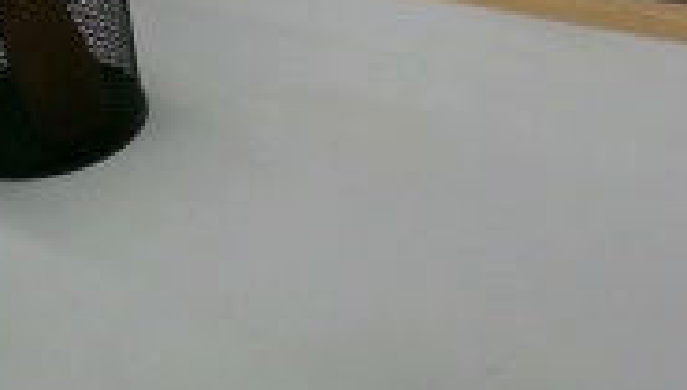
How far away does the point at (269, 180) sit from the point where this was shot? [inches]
~11.0 in.

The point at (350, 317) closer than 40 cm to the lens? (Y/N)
Y.

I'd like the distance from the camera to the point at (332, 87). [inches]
~13.2 in.

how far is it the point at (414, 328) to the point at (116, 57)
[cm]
~14.2 cm.

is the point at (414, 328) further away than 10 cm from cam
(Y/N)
Y.

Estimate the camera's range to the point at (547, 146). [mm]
~302 mm.

